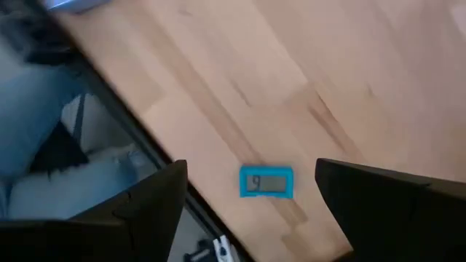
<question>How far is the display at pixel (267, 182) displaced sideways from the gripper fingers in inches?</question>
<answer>1.2 right</answer>
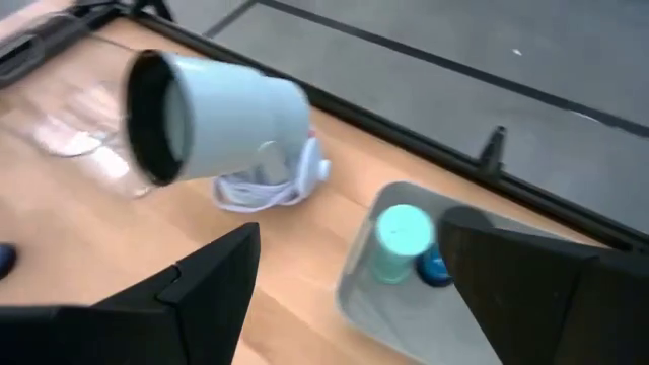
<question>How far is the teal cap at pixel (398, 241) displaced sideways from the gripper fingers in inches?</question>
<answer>1.9 right</answer>
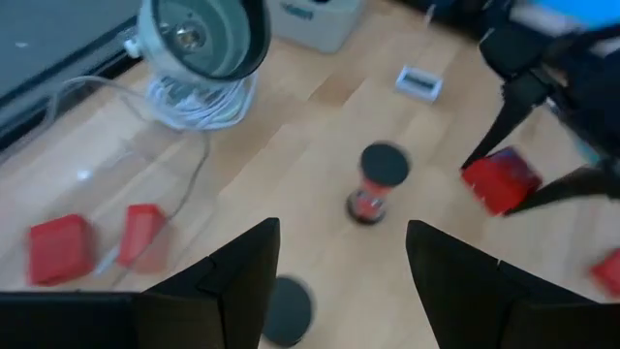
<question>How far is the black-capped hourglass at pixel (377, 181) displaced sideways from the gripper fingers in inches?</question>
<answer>1.8 right</answer>
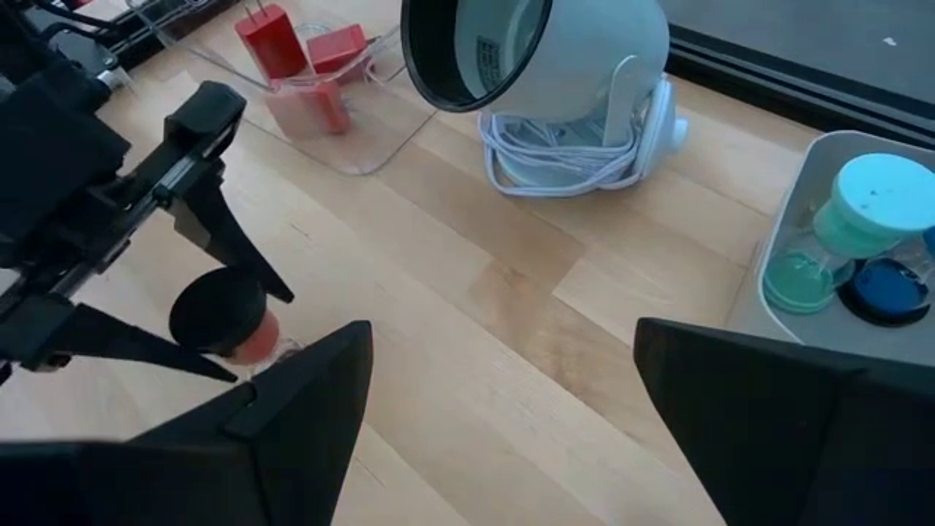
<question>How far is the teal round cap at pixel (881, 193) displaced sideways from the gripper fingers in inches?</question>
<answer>7.1 right</answer>
